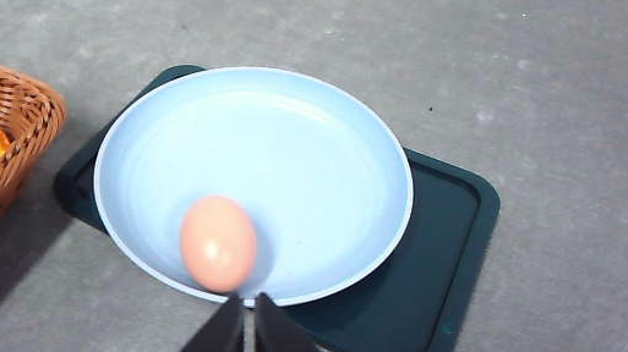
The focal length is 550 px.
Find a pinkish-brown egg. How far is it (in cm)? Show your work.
Pixel: (218, 242)
Opposite edges: (218, 196), (218, 292)
Size in pixels = 292 - 196 = 96 px
Actual size ≈ 5.4 cm
Depth = focal length * actual size / size in pixels = 550 * 5.4 / 96 = 30.9 cm
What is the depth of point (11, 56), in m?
0.463
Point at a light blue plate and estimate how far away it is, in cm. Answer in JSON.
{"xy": [334, 154], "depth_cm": 38.8}
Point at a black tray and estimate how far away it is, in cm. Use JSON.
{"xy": [432, 289], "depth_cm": 33.1}
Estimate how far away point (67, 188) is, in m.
0.368
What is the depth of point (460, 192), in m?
0.381
